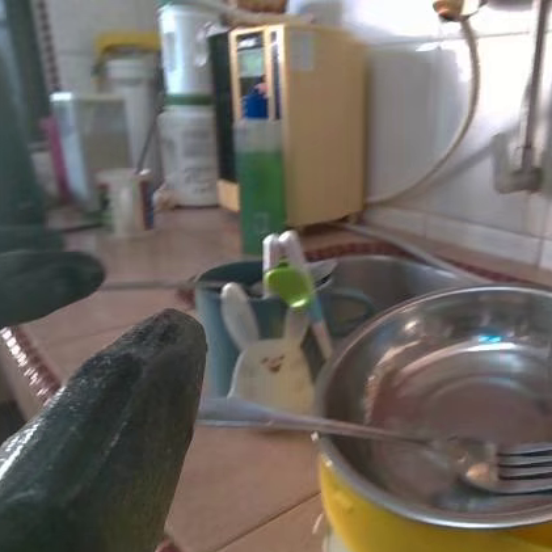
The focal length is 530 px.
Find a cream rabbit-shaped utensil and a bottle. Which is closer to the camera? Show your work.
Cream rabbit-shaped utensil: pixel (270, 376), depth ≈ 30.9 cm
Bottle: pixel (258, 151), depth ≈ 66.8 cm
Comparison: 30.9 < 66.8
Answer: cream rabbit-shaped utensil
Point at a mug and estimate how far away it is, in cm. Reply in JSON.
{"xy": [270, 314], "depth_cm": 29.4}
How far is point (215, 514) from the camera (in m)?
0.274
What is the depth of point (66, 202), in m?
1.006
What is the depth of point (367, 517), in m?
0.196
